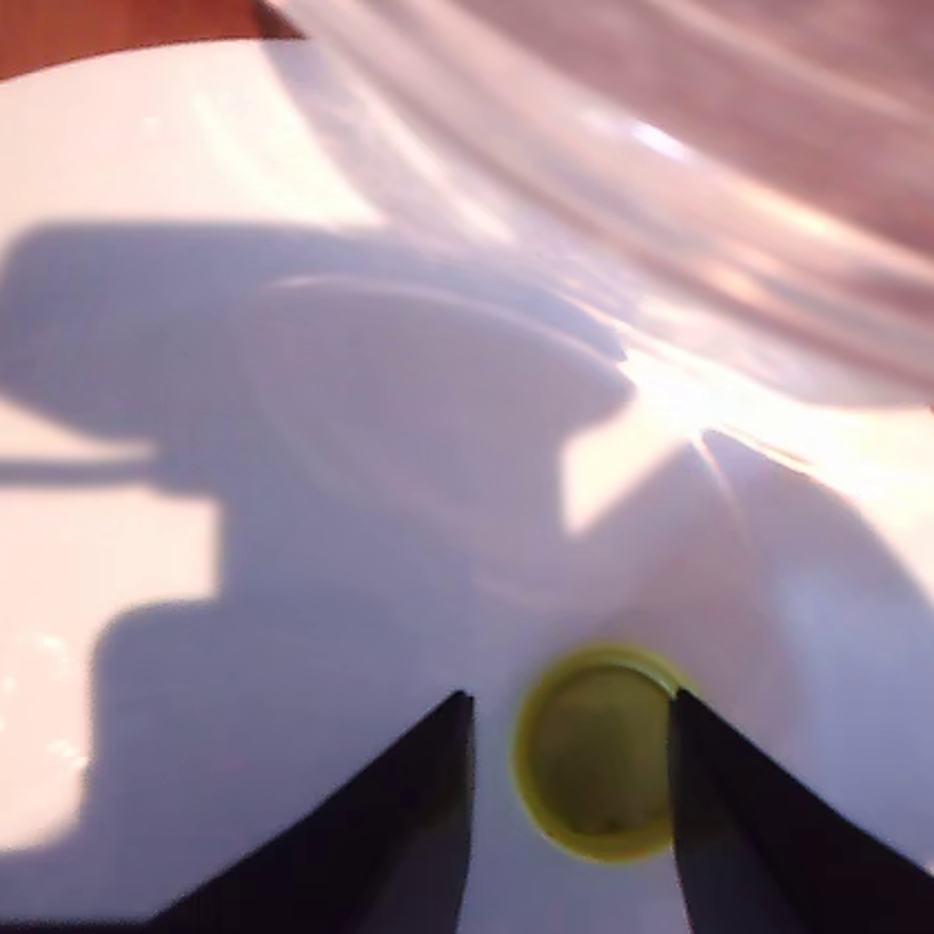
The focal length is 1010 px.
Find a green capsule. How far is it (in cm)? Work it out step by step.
Location: (602, 748)
Endpoints: (585, 856), (603, 646)
Apparent span = √((603 − 585)² + (856 − 646)²) = 211 px
Actual span ≈ 3.0 cm
Depth = focal length × actual span ÷ apparent span = 1010 × 3.0 ÷ 211 = 14.4 cm
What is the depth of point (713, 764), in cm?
10.8
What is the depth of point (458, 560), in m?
0.15
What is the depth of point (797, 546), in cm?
16.1
